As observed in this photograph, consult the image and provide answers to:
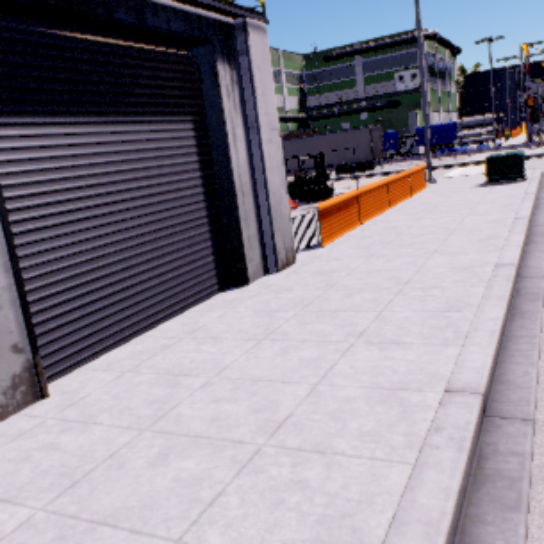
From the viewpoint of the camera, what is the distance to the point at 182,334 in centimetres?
818

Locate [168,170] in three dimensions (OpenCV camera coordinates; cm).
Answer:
(-169, -164, 918)

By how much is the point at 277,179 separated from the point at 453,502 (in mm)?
8692

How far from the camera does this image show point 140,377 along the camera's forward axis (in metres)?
6.69

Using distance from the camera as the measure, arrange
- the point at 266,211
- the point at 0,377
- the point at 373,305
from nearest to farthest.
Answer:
the point at 0,377
the point at 373,305
the point at 266,211

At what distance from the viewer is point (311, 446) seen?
15.1ft

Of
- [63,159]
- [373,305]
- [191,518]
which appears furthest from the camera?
[373,305]

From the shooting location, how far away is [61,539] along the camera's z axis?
380cm

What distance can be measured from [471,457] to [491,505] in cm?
50

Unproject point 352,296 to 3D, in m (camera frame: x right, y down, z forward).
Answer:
(1.24, 0.39, 8.97)

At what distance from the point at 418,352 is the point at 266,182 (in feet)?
19.1

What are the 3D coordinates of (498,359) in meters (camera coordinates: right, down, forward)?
(2.47, 0.96, 6.33)

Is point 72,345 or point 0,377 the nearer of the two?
point 0,377

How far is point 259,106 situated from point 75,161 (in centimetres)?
465

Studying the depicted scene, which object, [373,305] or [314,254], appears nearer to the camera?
[373,305]

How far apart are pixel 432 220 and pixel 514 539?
1282cm

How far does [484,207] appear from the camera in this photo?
16.7m

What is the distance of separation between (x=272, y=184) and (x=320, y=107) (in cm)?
6758

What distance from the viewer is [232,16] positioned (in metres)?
10.5

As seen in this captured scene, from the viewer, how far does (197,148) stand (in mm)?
9944

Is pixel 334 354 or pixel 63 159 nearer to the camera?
pixel 334 354

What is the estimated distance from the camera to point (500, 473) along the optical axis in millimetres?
4267

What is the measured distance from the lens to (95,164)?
25.3 ft
